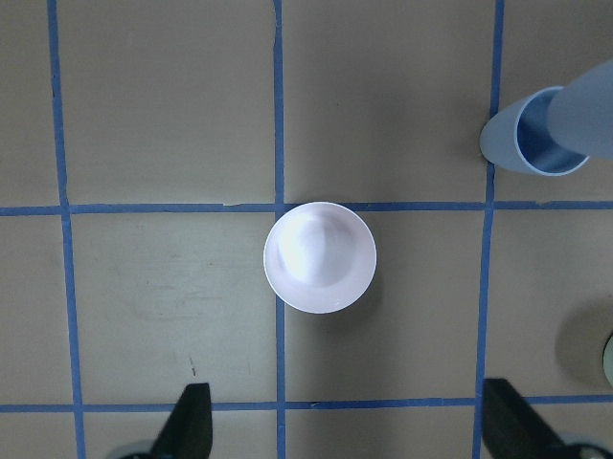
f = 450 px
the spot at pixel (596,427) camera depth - 558 millimetres
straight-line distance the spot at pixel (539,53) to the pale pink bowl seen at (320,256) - 328 millimetres
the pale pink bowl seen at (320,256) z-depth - 514 millimetres
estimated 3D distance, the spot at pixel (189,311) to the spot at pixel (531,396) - 429 millimetres
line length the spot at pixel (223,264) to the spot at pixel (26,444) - 334 millimetres
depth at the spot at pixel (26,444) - 543 millimetres
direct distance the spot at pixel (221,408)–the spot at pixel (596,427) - 466 millimetres
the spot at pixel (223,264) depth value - 515 millimetres
